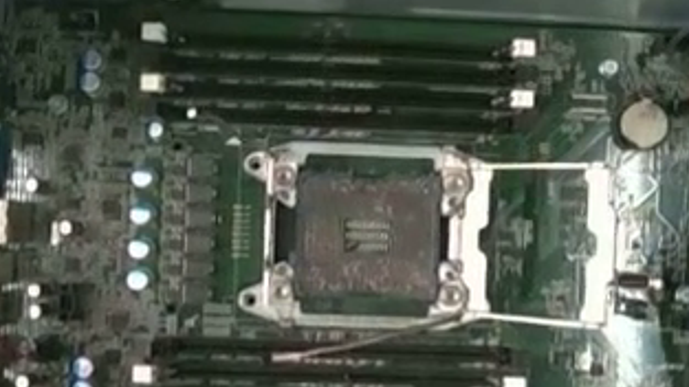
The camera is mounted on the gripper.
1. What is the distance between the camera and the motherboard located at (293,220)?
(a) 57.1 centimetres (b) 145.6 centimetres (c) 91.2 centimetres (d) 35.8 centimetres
(d) 35.8 centimetres
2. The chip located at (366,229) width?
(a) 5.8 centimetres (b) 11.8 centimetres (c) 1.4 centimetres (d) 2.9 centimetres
(a) 5.8 centimetres
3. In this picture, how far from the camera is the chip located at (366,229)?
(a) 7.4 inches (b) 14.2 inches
(b) 14.2 inches
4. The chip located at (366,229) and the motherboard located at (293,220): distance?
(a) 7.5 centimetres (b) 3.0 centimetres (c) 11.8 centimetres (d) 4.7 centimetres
(b) 3.0 centimetres
